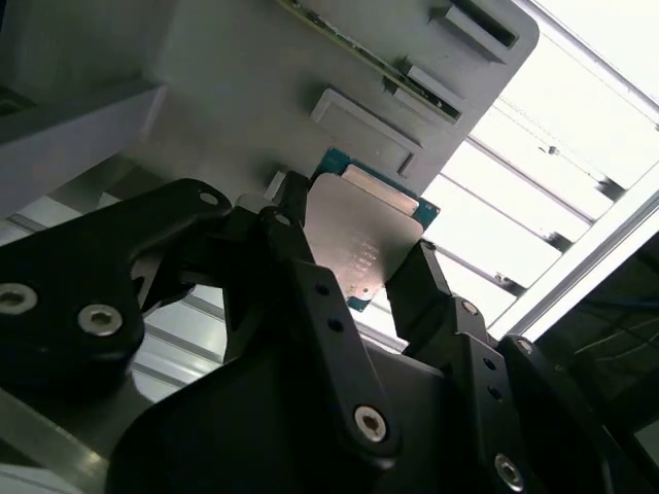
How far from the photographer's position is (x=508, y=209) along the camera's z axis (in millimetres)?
238

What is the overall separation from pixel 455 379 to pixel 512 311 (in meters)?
0.207

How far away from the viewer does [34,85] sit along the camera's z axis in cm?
20.0

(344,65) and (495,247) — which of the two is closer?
(344,65)

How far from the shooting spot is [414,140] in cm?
20.7

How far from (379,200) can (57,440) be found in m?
0.106

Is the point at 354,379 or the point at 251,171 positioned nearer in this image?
the point at 354,379

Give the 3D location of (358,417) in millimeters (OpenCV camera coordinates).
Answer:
(5, 26, 61)

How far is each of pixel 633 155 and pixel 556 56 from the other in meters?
0.075

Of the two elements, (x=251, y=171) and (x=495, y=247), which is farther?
(x=495, y=247)

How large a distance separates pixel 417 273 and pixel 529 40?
0.118 m

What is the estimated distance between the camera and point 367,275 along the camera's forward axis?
150 mm

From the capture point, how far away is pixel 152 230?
0.280ft

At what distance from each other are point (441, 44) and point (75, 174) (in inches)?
6.52

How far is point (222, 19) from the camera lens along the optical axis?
0.185 metres

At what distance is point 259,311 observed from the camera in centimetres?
9.1

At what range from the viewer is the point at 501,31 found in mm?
168

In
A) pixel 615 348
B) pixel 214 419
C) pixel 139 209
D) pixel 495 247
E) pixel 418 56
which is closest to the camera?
pixel 214 419

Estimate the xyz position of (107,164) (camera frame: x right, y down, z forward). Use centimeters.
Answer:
(-12.0, -4.4, 21.9)

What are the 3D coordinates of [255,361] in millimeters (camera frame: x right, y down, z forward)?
(-13, 21, 73)

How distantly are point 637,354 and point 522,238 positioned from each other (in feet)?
4.838

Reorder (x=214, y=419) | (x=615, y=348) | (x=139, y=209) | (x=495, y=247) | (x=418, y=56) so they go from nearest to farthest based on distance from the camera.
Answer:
(x=214, y=419)
(x=139, y=209)
(x=418, y=56)
(x=495, y=247)
(x=615, y=348)

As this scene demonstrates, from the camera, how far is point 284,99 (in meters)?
0.202
